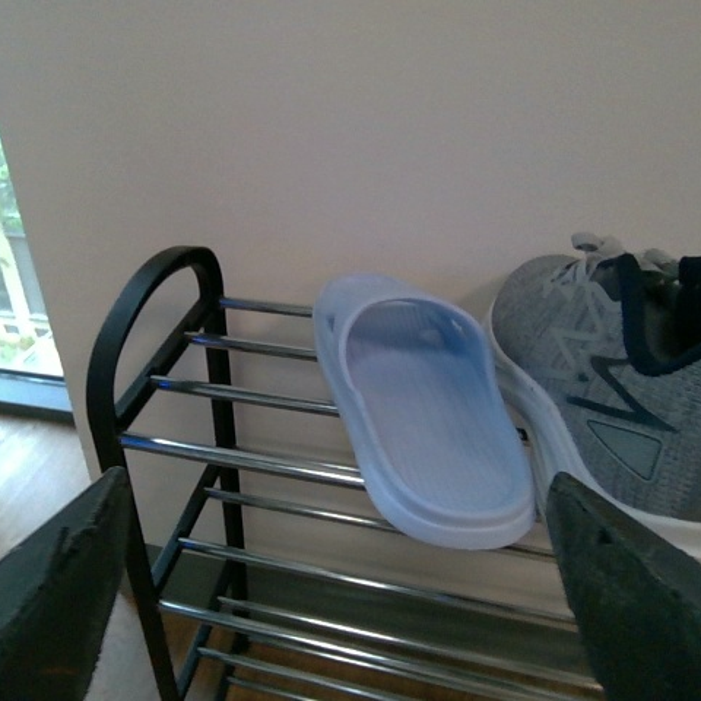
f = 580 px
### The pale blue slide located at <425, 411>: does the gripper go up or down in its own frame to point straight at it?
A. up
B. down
B.

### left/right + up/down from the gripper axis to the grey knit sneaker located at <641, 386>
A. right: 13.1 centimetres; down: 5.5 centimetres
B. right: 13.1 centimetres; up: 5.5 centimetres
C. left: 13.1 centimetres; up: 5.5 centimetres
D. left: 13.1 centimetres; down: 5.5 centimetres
A.

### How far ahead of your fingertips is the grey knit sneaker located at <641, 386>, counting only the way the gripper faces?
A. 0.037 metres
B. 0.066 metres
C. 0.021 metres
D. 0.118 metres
D.

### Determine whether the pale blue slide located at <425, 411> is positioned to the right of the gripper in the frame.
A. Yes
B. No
A.

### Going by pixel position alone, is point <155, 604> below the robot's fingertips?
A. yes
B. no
A.

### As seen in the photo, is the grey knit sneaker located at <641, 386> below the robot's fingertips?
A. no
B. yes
A.

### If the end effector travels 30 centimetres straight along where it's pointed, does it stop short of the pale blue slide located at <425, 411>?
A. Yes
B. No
B.

